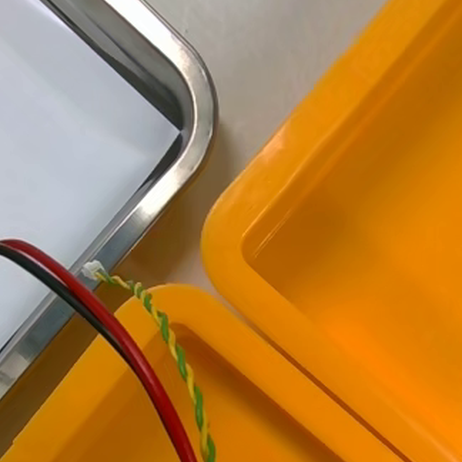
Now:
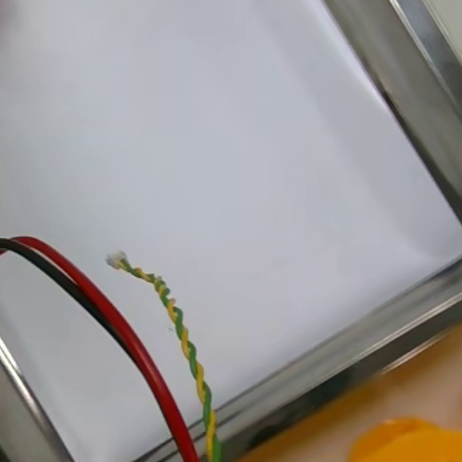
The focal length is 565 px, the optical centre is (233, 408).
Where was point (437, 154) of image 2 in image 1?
[119, 55]
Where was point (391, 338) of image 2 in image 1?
[114, 229]
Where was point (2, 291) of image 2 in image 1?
out of view
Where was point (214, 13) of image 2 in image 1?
out of view
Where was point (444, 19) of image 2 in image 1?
out of view
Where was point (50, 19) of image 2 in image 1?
out of view
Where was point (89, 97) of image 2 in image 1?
out of view
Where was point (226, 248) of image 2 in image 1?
out of view
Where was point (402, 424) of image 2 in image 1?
hidden
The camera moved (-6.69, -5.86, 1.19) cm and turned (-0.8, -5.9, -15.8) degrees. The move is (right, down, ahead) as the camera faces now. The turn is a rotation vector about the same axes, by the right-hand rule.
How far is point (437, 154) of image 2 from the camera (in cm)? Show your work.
Same point in image 1: (119, 55)
Lens distortion: too large to triangulate
Estimated depth ≈ 23.9 cm
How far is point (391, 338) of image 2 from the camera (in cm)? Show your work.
Same point in image 1: (114, 229)
Lens distortion: small
Without the rotation = (114, 229) rotated by (0.8, 5.9, 15.8) degrees = (226, 205)
Parallax in x = 226 - 391 = -165 px
Pixels from centre = 226 - 233 = -7 px
Depth = (focal length * move right - pixels from centre * move ahead) / parallax = (565 * (-6.69) - (-7) * 1.19) / (-165) = (-3779.85 - (-8.33)) / (-165) = -3771.52 / (-165) = 22.9 cm
